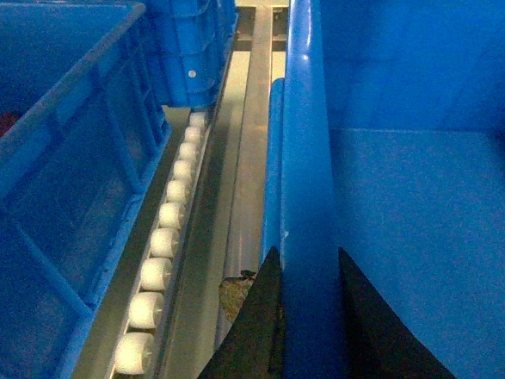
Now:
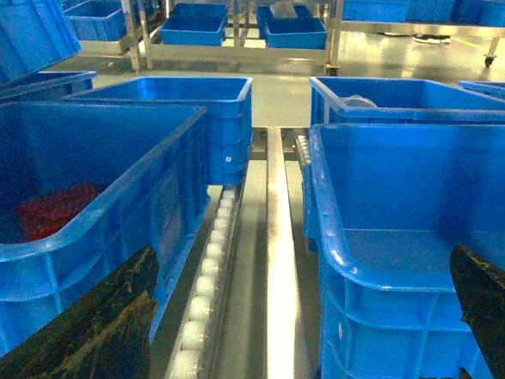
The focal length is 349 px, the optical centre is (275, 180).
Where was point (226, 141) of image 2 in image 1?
[186, 50]
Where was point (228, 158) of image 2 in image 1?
[191, 73]
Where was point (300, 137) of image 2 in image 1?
hidden
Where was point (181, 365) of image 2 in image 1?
out of view
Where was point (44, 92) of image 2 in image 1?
out of view
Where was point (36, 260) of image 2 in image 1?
out of view
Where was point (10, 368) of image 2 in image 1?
on the gripper
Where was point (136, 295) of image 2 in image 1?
on the gripper
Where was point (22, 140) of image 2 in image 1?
out of view
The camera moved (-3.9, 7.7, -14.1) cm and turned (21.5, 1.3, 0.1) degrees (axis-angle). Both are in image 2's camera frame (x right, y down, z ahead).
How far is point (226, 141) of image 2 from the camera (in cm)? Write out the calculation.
In image 1: (186, 50)
Lens distortion: small
Without the rotation = (186, 50) rotated by (-21.5, -1.3, -0.1) degrees = (183, 186)
Disparity in y = 186 - 141 = 45 px
Pixels from centre = 186 - 180 = 6 px
Depth = (focal length * move down - pixels from centre * move ahead) / disparity = (349 * 7.7 - 6 * (-14.1)) / 45 = (2687.3 - (-84.6)) / 45 = 2771.9 / 45 = 61.6 cm
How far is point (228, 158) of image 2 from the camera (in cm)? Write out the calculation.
In image 1: (191, 73)
Lens distortion: small
Without the rotation = (191, 73) rotated by (-21.5, -1.3, -0.1) degrees = (186, 207)
Disparity in y = 207 - 158 = 49 px
Pixels from centre = 207 - 180 = 27 px
Depth = (focal length * move down - pixels from centre * move ahead) / disparity = (349 * 7.7 - 27 * (-14.1)) / 49 = (2687.3 - (-380.7)) / 49 = 3068 / 49 = 62.6 cm
